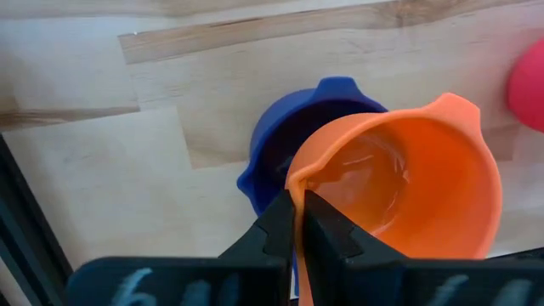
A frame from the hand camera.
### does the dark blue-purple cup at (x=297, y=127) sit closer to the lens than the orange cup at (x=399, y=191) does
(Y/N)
N

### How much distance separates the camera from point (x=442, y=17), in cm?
17.3 centimeters

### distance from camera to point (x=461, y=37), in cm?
17.9 centimeters

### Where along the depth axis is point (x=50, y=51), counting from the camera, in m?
0.153 meters

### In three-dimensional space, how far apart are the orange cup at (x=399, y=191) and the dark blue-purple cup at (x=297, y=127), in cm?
7.6 centimeters

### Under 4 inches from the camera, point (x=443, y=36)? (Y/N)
N

